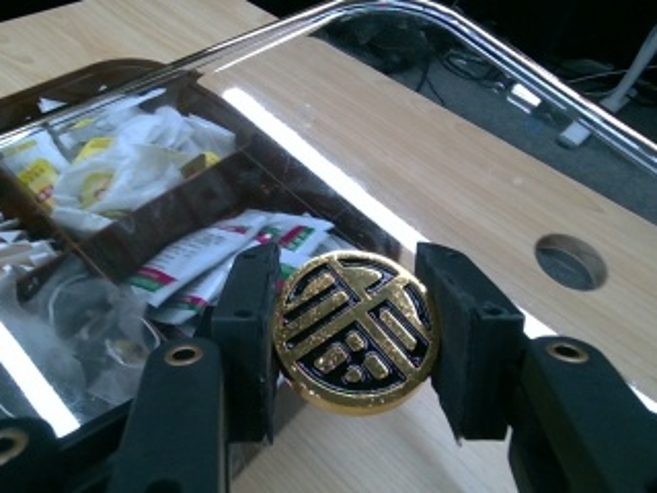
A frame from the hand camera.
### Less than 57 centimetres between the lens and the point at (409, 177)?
Yes.

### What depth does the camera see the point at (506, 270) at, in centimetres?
31 centimetres.

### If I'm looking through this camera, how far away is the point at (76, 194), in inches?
10 inches.

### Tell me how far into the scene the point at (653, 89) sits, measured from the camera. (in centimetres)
167 centimetres.

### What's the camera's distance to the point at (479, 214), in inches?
13 inches.

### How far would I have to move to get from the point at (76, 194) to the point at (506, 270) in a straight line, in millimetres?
272 millimetres.

